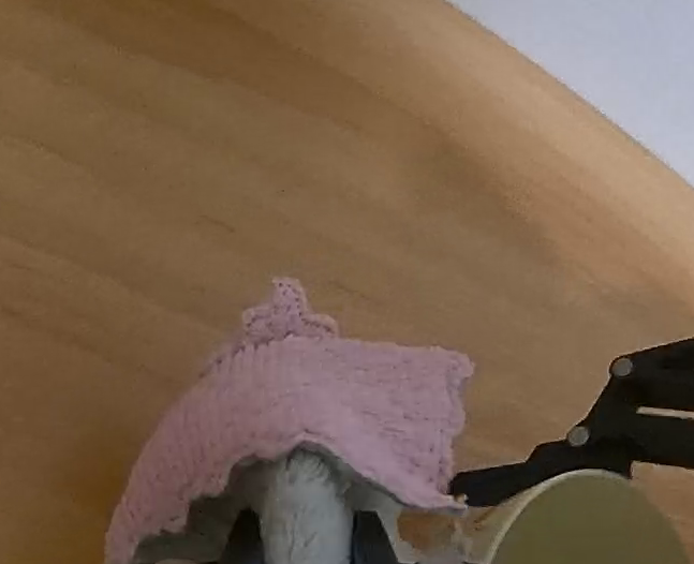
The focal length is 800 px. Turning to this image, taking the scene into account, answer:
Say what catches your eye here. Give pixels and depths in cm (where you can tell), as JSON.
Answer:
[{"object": "cloth", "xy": [300, 404], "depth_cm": 12.6}, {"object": "bowl", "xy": [590, 534]}]

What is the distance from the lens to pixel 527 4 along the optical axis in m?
0.40

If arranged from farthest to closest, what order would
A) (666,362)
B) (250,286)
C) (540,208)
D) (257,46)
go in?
(540,208) → (257,46) → (250,286) → (666,362)

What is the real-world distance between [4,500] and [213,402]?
3.97 inches

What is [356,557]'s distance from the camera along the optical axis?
107 mm

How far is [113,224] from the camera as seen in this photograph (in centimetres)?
24.6

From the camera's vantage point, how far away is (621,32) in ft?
1.31

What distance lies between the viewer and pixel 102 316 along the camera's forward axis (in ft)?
0.76

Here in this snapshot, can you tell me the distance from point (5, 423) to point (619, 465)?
6.85 inches

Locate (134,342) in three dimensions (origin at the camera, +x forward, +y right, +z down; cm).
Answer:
(23.5, -6.3, 1.8)

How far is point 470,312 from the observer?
1.056 feet

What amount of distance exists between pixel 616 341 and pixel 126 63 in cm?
25.5

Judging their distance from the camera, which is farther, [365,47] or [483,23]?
[483,23]

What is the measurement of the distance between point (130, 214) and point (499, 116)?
0.21m

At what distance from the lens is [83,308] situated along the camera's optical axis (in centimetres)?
23.0

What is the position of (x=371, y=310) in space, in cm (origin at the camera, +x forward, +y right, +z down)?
(29.3, 0.9, 1.0)

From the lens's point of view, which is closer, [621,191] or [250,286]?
[250,286]

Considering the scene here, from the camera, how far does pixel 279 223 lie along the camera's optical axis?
28.3 cm
